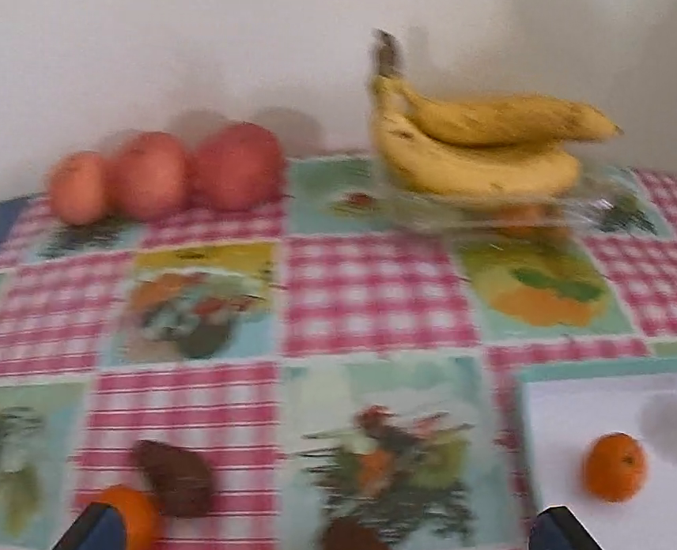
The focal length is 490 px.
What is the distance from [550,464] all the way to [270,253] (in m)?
0.240

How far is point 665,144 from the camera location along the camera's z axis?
45.4cm

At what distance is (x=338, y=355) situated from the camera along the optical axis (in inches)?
11.27

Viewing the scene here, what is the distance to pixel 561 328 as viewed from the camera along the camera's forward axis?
0.965ft

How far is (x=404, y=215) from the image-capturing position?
0.342 m

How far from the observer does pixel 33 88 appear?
40.9 centimetres

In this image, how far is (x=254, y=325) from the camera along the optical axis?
1.003 feet

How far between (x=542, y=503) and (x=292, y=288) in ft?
0.686

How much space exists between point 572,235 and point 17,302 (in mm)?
465

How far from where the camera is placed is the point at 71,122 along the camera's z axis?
0.439 meters

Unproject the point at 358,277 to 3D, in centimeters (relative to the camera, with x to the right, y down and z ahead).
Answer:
(1.4, 0.2, 33.6)

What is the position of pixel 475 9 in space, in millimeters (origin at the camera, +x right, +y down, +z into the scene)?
(124, -249, 387)

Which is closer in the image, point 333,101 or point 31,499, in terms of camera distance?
point 31,499

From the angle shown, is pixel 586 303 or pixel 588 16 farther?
pixel 588 16

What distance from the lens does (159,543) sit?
205 millimetres

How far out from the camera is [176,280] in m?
0.342

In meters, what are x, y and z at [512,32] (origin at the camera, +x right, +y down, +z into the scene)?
(0.162, -0.236, 0.398)

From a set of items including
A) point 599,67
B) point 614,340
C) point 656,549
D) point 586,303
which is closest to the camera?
point 656,549

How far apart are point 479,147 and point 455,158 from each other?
5.1 cm

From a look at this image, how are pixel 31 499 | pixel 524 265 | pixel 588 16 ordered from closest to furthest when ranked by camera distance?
1. pixel 31 499
2. pixel 524 265
3. pixel 588 16

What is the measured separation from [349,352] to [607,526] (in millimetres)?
179

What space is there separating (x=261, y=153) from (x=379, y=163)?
101mm

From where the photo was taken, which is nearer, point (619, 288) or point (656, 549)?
point (656, 549)
